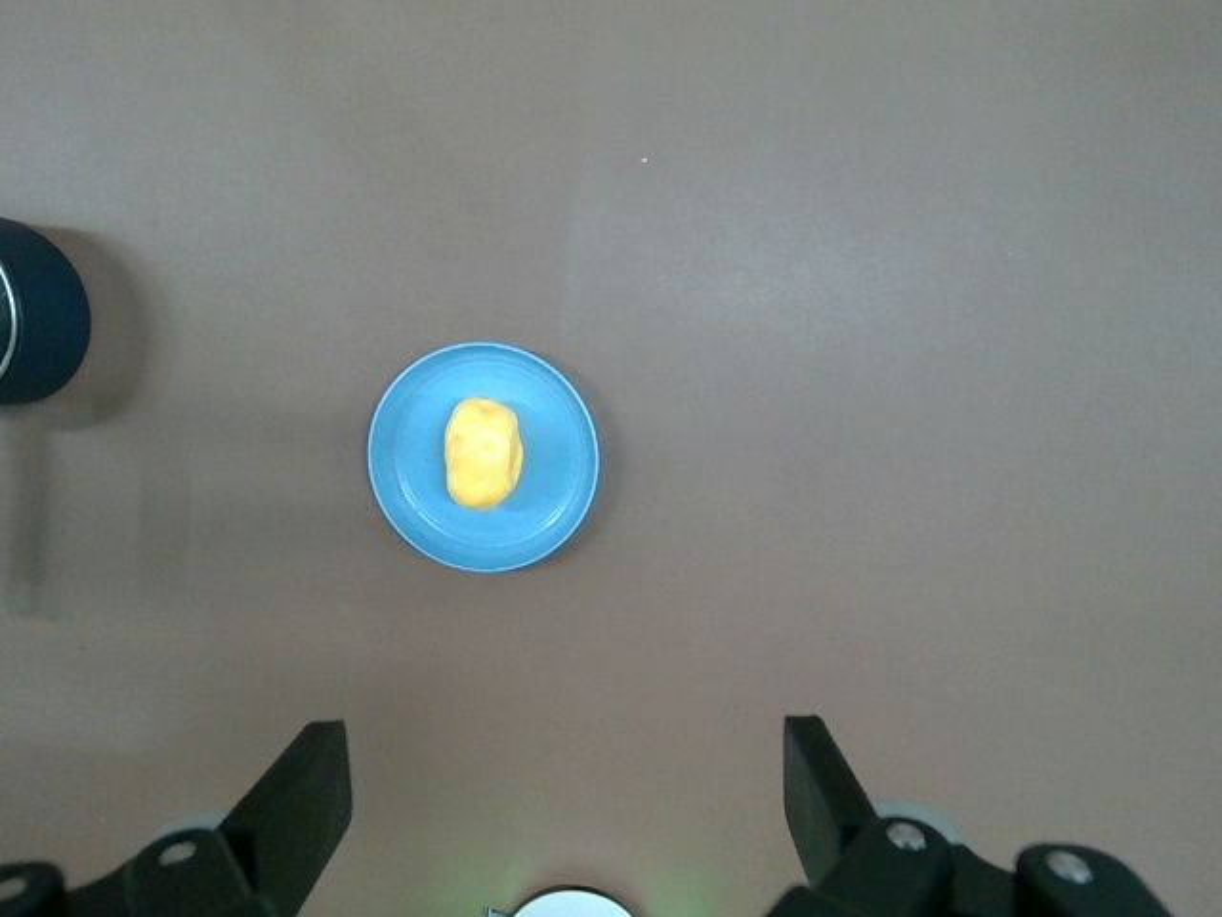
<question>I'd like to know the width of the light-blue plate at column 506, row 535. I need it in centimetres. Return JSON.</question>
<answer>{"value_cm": 19.7}</answer>
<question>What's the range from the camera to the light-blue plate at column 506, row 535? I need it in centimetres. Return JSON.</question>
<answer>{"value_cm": 65.0}</answer>
